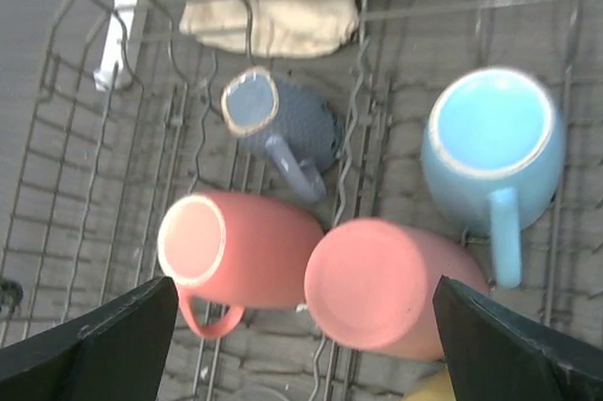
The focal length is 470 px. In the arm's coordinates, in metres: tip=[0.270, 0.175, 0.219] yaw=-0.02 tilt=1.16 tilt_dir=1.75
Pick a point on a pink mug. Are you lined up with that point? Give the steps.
Pink mug: pixel (236, 250)
Spot straight below the gripper: (369, 306)
Gap right in the picture ≈ -0.089 m
Gap up in the picture ≈ 0.038 m
Picture right, in the arm's axes = (cos(yaw), sin(yaw)) = (cos(-0.02), sin(-0.02)) = (1.000, -0.020)
Picture up, in the arm's axes = (-sin(yaw), cos(yaw)) = (0.020, 1.000)
Move = gap right * picture right + gap up * picture up = -0.089 * (1.000, -0.020) + 0.038 * (0.020, 1.000) = (-0.088, 0.040) m
Target = tip + move = (0.270, 0.175) + (-0.088, 0.040) = (0.182, 0.215) m
Length of the move = sqrt((-0.088)^2 + 0.040^2) = 0.097 m
Lined up (within 0.02 m)? 0.097 >= 0.02, so no
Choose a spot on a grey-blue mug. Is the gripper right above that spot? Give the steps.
Grey-blue mug: pixel (281, 119)
Spot straight below the gripper: (369, 306)
Gap right in the picture ≈ -0.069 m
Gap up in the picture ≈ 0.127 m
Picture right, in the arm's axes = (cos(yaw), sin(yaw)) = (cos(-0.02), sin(-0.02)) = (1.000, -0.020)
Picture up, in the arm's axes = (-sin(yaw), cos(yaw)) = (0.020, 1.000)
Move = gap right * picture right + gap up * picture up = -0.069 * (1.000, -0.020) + 0.127 * (0.020, 1.000) = (-0.066, 0.128) m
Target = tip + move = (0.270, 0.175) + (-0.066, 0.128) = (0.204, 0.303) m
Length of the move = sqrt((-0.066)^2 + 0.128^2) = 0.144 m
Lined up (within 0.02 m)? 0.144 >= 0.02, so no
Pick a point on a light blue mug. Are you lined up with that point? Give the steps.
Light blue mug: pixel (494, 136)
Spot straight below the gripper: (369, 306)
Gap right in the picture ≈ 0.058 m
Gap up in the picture ≈ 0.081 m
Picture right, in the arm's axes = (cos(yaw), sin(yaw)) = (cos(-0.02), sin(-0.02)) = (1.000, -0.020)
Picture up, in the arm's axes = (-sin(yaw), cos(yaw)) = (0.020, 1.000)
Move = gap right * picture right + gap up * picture up = 0.058 * (1.000, -0.020) + 0.081 * (0.020, 1.000) = (0.060, 0.080) m
Target = tip + move = (0.270, 0.175) + (0.060, 0.080) = (0.330, 0.255) m
Length of the move = sqrt(0.060^2 + 0.080^2) = 0.100 m
Lined up (within 0.02 m)? 0.100 >= 0.02, so no
